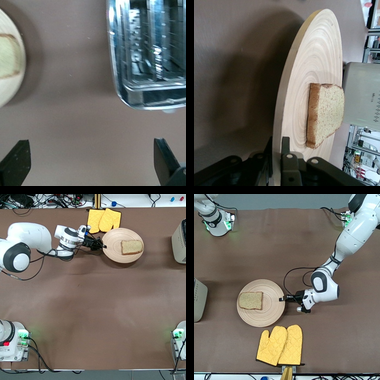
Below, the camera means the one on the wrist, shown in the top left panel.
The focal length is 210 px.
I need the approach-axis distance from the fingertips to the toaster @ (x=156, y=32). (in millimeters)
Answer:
187 millimeters from the fingertips.
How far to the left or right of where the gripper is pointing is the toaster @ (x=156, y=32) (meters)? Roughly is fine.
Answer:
Should be 0.10 meters right.
